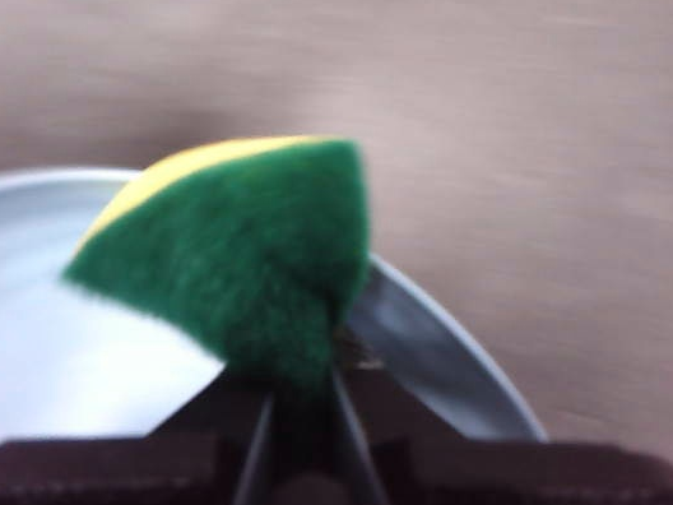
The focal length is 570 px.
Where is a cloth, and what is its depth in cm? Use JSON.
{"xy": [247, 258], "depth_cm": 9.9}
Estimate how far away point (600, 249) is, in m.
0.319
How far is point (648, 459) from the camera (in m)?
0.058
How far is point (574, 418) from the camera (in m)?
0.280
